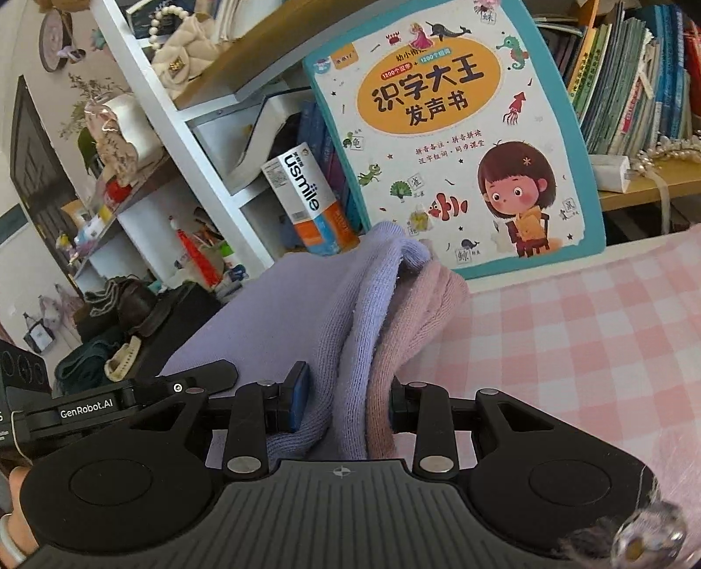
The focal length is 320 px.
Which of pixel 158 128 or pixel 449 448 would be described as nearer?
pixel 449 448

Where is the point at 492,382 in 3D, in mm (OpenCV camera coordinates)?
(105, 62, 200)

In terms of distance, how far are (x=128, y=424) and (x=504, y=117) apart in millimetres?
318

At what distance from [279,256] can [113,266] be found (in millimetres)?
796

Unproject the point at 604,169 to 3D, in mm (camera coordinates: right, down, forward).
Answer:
(249, -114, 215)

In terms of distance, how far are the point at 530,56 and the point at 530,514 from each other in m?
0.317

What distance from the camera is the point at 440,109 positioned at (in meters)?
0.255

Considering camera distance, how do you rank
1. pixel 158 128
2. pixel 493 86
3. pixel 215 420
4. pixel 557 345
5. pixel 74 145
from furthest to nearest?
pixel 74 145 → pixel 158 128 → pixel 493 86 → pixel 557 345 → pixel 215 420

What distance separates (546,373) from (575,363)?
0.022m

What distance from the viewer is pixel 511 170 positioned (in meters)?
0.246

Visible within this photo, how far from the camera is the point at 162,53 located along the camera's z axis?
0.296m

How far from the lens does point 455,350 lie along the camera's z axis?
24.3 centimetres

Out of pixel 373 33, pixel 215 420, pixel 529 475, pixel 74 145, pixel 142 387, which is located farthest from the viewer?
pixel 74 145

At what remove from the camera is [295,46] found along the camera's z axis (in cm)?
33.9

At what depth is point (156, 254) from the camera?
2.327 ft

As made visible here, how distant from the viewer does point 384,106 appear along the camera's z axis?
27.9cm

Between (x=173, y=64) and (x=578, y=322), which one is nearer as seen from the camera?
(x=578, y=322)

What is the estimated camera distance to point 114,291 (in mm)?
584

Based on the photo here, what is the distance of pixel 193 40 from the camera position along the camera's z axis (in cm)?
27.7

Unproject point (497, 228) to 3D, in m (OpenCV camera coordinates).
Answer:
(0.145, -0.058, 0.273)

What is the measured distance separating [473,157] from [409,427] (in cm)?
25.3

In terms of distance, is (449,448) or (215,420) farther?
(215,420)

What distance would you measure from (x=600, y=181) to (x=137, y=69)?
0.552 meters
